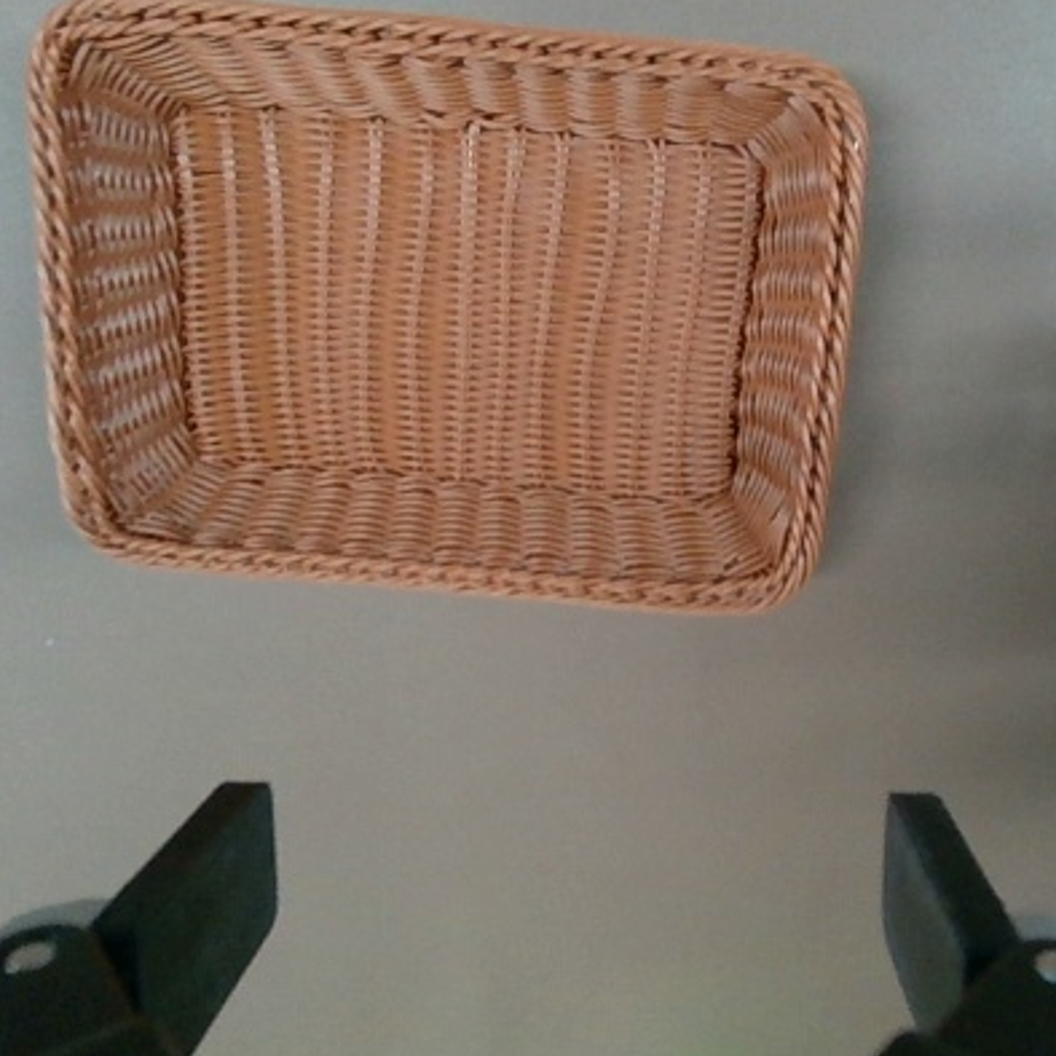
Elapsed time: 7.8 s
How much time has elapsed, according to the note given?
7.8 s
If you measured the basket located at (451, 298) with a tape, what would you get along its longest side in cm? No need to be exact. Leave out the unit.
35
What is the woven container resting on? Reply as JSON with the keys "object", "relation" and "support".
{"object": "woven basket", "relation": "on", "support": "grey surface"}
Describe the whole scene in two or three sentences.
A rectangular, orange-brown woven basket with a braided rim lies empty on a smooth grey surface, seen from above. Two dark gripper fingers reach in from the lower left and lower right corners, spread apart with nothing between them. Soft shadows fall along the right side of the view.
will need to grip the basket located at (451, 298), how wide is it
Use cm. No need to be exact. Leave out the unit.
24
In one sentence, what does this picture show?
An empty woven basket sits on a plain grey surface, with the two dark jaws of a gripper visible at the bottom corners.
